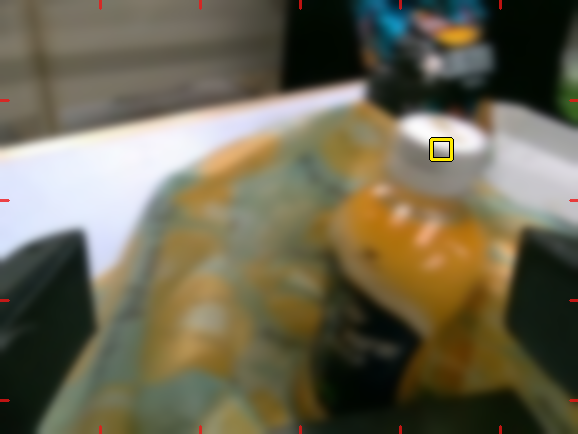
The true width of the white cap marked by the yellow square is 32 mm.
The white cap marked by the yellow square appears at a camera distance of 145 mm.
